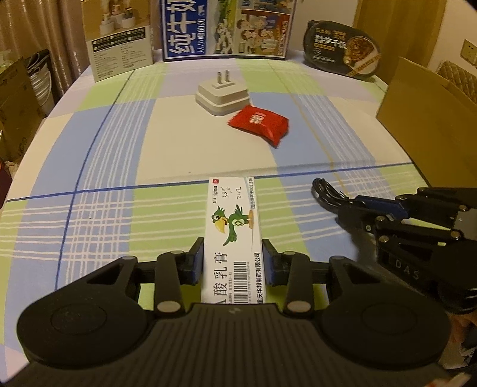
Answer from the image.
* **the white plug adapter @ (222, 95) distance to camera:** 26.5 cm
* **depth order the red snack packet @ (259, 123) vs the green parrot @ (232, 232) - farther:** The red snack packet
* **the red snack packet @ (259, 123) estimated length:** 6.6 cm
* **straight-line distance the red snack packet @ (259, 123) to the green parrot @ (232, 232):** 14.7 cm
